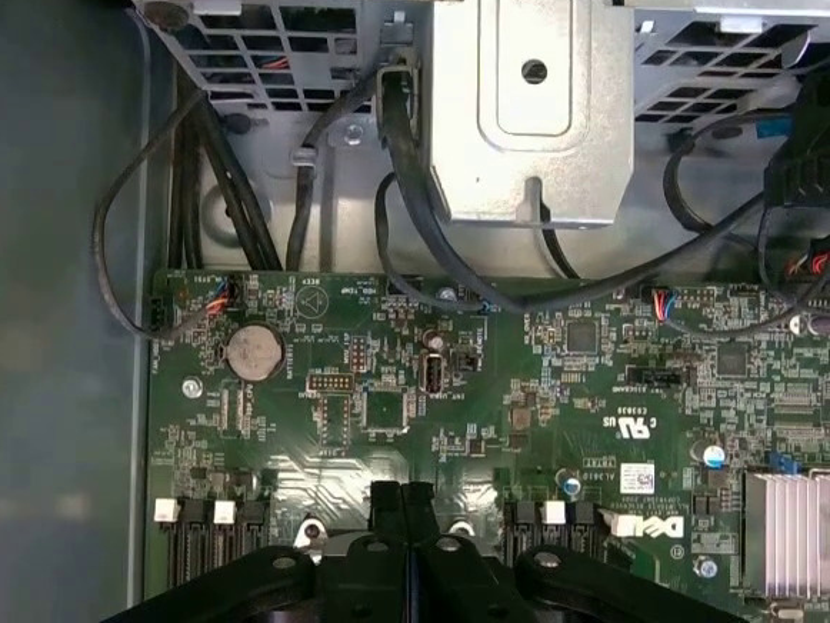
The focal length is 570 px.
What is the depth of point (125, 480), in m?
0.198
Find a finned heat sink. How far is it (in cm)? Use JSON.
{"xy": [787, 529], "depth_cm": 20.3}
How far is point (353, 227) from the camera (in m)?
0.228
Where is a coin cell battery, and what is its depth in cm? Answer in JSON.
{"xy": [255, 349], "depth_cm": 20.6}
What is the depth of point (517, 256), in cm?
22.8
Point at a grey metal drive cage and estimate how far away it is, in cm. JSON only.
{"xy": [533, 80], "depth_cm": 13.4}
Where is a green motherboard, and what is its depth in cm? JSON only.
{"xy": [387, 367], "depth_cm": 21.3}
